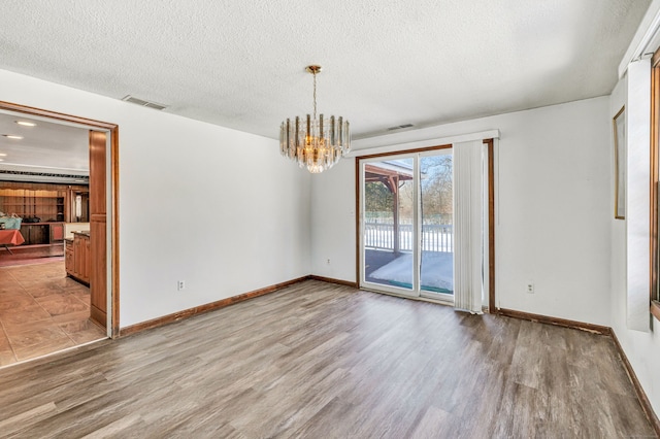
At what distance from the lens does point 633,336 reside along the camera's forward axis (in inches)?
93.0

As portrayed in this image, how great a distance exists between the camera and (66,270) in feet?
20.2

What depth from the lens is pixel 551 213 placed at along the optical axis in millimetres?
3555

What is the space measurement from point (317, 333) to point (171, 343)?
1483 millimetres

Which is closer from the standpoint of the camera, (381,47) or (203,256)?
(381,47)

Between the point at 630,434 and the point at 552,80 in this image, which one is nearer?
the point at 630,434

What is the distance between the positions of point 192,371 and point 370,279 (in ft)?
10.5

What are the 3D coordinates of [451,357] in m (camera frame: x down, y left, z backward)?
(1.25, -1.10, -2.79)

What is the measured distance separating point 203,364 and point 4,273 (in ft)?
22.2

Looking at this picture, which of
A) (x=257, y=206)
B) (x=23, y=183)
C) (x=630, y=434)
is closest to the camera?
(x=630, y=434)

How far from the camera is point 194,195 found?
13.1ft

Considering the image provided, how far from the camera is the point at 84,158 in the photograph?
6.55 metres

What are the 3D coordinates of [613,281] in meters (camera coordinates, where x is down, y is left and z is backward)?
(0.63, -2.87, -3.11)

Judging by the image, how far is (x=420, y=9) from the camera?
5.93 ft

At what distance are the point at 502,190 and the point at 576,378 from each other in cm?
219

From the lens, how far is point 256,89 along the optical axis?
3.01 metres

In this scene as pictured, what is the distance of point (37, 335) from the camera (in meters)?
3.25

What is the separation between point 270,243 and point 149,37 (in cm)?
343

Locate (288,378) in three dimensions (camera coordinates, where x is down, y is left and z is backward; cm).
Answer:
(127, 33, -245)

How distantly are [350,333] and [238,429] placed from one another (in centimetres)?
166

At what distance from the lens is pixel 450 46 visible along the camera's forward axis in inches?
87.9

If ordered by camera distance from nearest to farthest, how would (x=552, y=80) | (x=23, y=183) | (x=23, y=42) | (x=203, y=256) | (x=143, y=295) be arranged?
1. (x=23, y=42)
2. (x=552, y=80)
3. (x=143, y=295)
4. (x=203, y=256)
5. (x=23, y=183)

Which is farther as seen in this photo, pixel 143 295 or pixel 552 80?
pixel 143 295
